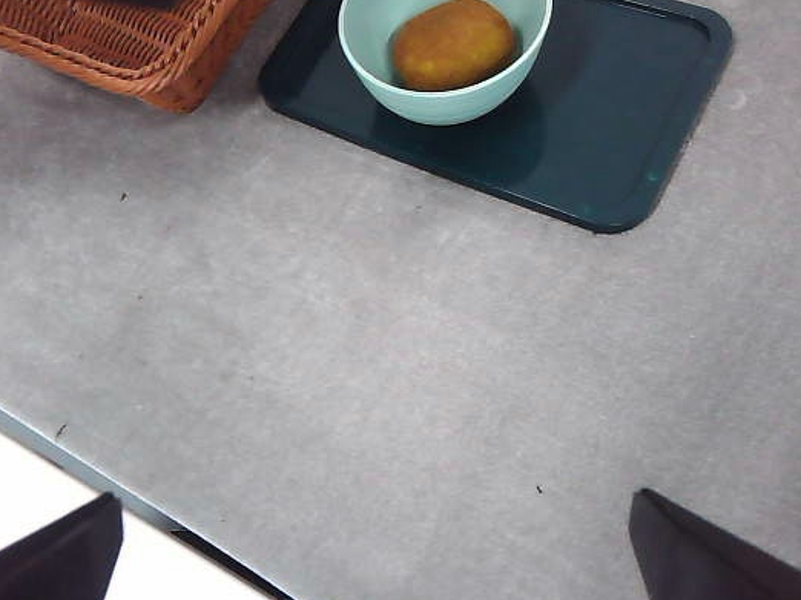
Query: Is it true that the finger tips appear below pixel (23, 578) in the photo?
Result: no
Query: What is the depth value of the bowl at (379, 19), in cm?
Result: 42.3
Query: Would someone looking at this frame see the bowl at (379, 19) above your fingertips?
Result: yes
